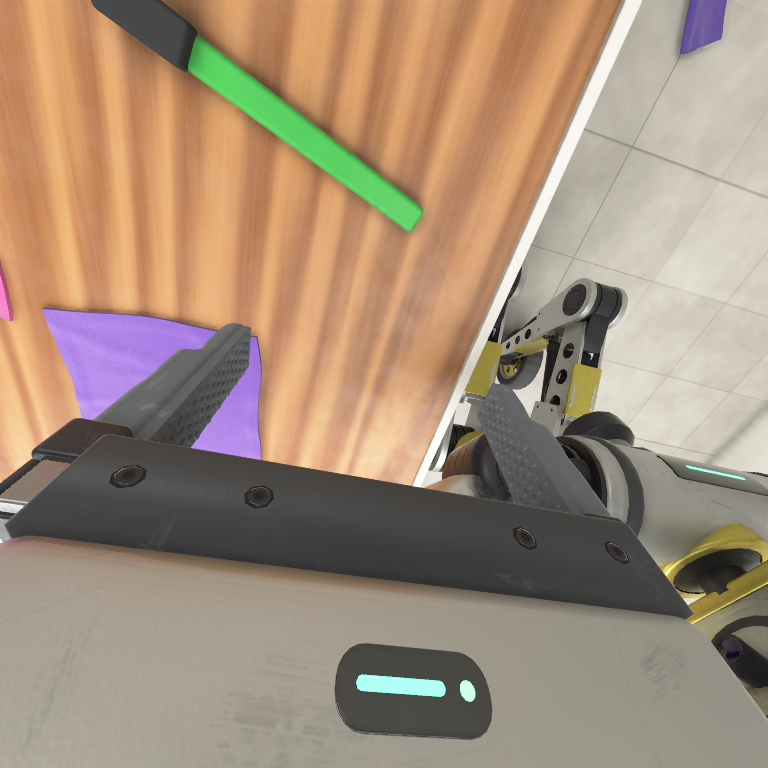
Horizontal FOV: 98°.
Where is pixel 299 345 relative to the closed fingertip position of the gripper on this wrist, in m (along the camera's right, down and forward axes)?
(-0.097, -0.042, 0.243)

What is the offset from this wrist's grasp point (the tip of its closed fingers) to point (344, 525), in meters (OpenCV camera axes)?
(-0.002, 0.029, -0.097)

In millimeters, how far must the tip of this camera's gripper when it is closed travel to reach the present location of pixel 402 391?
281

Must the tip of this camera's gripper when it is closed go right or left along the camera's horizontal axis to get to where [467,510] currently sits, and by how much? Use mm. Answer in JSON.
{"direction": "right", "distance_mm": 22}

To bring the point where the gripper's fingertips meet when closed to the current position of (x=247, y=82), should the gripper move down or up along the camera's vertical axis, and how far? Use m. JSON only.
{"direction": "up", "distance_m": 0.239}

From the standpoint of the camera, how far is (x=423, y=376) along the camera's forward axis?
16.55 inches

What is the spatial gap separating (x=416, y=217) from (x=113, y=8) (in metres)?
0.26

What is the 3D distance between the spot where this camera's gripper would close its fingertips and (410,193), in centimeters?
24.5

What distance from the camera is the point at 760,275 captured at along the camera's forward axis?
109.5 centimetres

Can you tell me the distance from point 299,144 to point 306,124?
0.02 m

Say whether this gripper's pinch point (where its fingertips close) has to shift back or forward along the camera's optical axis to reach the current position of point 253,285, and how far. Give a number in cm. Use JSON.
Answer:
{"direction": "forward", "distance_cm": 20.6}

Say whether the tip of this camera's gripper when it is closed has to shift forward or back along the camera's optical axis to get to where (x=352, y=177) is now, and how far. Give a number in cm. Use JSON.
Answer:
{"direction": "forward", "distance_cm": 14.7}

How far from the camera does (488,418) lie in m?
0.15

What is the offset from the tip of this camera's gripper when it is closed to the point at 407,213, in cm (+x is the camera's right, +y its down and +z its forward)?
(2.7, -15.9, 16.2)

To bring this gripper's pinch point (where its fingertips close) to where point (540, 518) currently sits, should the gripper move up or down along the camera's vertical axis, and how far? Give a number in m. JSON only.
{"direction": "down", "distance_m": 0.033}

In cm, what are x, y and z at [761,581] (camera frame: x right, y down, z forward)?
(32.5, 17.0, 28.3)

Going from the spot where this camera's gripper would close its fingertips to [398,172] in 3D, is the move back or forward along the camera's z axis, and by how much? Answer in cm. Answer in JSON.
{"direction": "forward", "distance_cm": 15.5}

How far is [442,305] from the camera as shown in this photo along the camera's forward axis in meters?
0.37

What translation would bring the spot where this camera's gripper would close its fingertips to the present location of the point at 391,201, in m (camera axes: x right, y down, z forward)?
(0.012, -0.168, 0.157)

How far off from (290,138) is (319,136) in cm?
2.5
